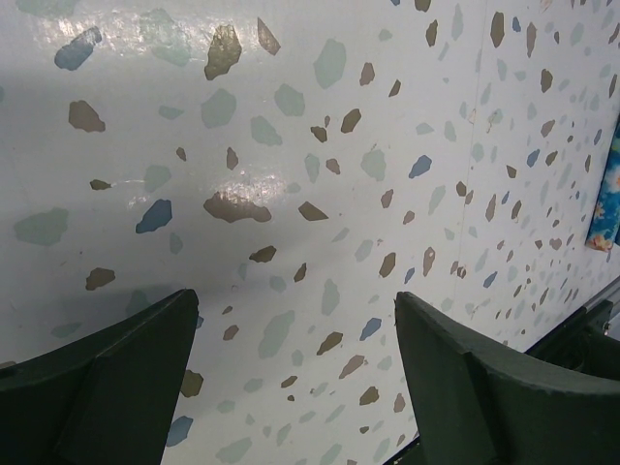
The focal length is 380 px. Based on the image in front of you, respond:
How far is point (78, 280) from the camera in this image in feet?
0.431

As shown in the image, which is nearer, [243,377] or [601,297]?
[243,377]

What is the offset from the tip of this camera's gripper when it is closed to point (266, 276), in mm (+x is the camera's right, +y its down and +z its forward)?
(-15, -5, 30)

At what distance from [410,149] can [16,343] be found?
19.4 centimetres

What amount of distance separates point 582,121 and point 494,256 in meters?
0.150

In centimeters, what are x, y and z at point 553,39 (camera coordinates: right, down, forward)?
(16.8, -13.9, 26.4)

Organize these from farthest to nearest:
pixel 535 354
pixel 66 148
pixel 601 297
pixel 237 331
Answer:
pixel 601 297 > pixel 535 354 > pixel 237 331 > pixel 66 148

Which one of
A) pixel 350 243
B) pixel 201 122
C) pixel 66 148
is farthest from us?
pixel 350 243

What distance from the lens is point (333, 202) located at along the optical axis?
189mm

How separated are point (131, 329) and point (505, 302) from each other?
332 millimetres

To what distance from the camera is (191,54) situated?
0.131 metres

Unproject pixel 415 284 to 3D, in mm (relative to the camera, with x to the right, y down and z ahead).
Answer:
(66, 32, 251)

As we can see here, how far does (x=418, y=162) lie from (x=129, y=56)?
0.508 ft

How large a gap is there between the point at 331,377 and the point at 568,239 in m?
0.310

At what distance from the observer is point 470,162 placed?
0.247 meters

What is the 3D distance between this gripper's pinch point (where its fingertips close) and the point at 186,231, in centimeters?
5.0

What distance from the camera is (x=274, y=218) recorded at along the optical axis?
0.563ft

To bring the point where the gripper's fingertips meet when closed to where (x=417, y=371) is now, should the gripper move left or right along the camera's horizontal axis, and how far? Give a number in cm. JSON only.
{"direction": "right", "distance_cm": 4.0}

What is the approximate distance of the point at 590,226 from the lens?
1.366 feet

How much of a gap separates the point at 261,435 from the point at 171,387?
0.359ft

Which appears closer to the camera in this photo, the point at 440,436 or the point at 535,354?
the point at 440,436

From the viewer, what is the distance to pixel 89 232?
0.129m

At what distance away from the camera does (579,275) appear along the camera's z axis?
44.4cm

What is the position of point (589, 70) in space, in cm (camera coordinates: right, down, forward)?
(22.6, -13.7, 30.9)

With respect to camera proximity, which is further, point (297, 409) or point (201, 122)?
point (297, 409)

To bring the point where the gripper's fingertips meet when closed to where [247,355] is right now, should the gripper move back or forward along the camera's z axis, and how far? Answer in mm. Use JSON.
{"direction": "forward", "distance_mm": 37}

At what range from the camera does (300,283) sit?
19.2 cm
